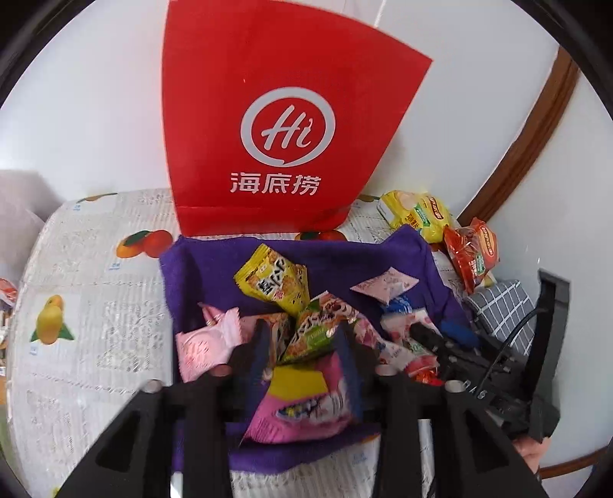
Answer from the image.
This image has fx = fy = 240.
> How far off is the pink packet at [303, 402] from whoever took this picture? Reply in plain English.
Relative to the camera, the pink packet at [303, 402] sits at a depth of 12.8cm.
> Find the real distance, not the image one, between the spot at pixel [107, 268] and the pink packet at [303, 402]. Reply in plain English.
A straight line from the spot at pixel [107, 268] to the pink packet at [303, 402] would be 26.8cm long.
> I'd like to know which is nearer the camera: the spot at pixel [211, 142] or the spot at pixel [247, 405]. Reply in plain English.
Comparing how far the spot at pixel [211, 142] and the spot at pixel [247, 405] are from the camera, the nearer is the spot at pixel [247, 405].
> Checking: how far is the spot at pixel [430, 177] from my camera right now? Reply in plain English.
The camera is separated from the spot at pixel [430, 177] by 43.1cm.
